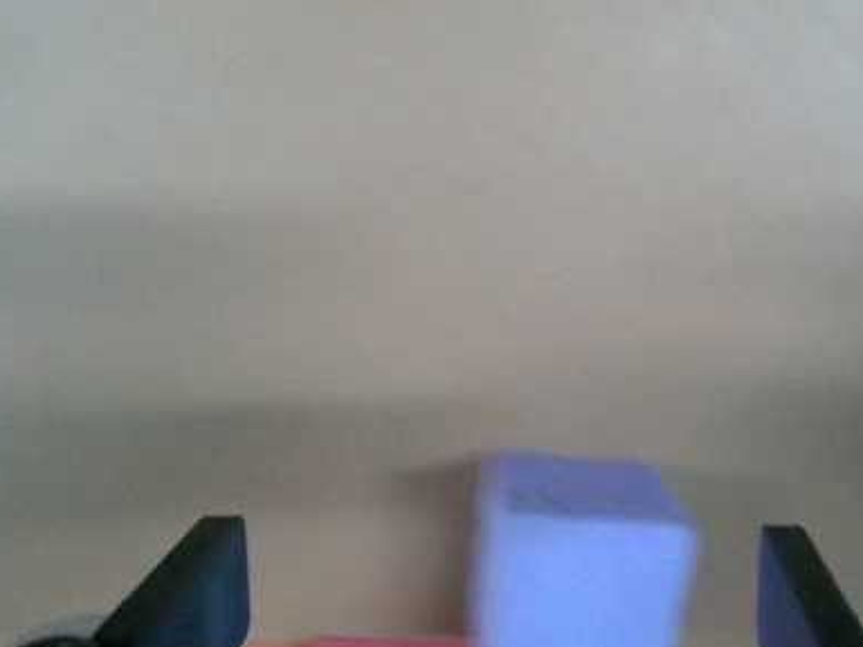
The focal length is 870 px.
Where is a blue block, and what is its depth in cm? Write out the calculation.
Pixel: (585, 551)
Endpoints: (474, 576), (689, 593)
Apparent size = √((689 - 474)² + (593 - 576)²) = 216 px
Physical size ≈ 6.5 cm
Distance = focal length × physical size / apparent size = 870 × 6.5 / 216 = 26.2 cm
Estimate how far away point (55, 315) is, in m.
0.295
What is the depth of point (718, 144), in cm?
31.4
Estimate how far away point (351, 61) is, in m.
0.296
